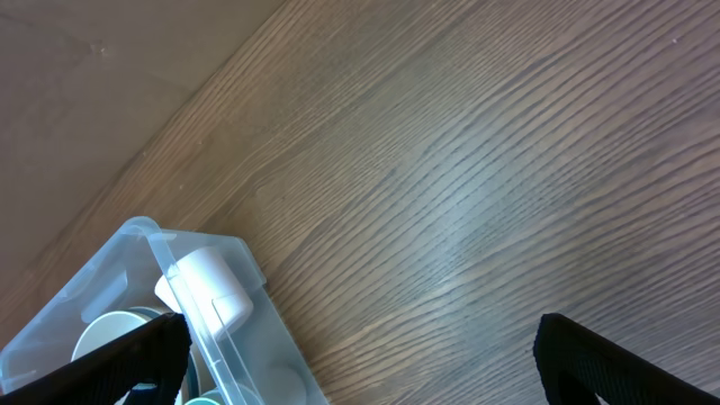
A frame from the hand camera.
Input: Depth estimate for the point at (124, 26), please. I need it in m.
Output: 0.379
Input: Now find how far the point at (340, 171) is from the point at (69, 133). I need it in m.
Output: 0.348
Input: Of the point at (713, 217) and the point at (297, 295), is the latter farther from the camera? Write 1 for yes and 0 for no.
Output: 1
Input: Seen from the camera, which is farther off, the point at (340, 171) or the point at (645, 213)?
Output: point at (340, 171)
